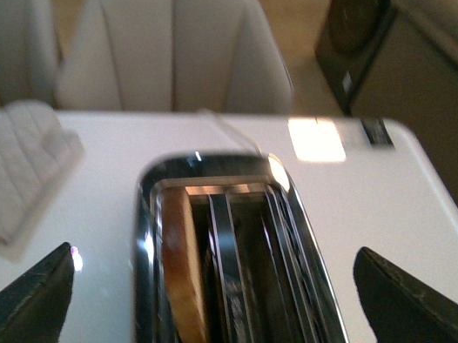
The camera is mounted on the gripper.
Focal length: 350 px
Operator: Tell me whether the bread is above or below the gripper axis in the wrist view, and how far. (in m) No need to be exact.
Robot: Down: 0.10 m
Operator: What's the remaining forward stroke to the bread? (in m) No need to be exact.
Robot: Roughly 0.09 m
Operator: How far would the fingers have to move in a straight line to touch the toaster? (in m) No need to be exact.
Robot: Roughly 0.19 m
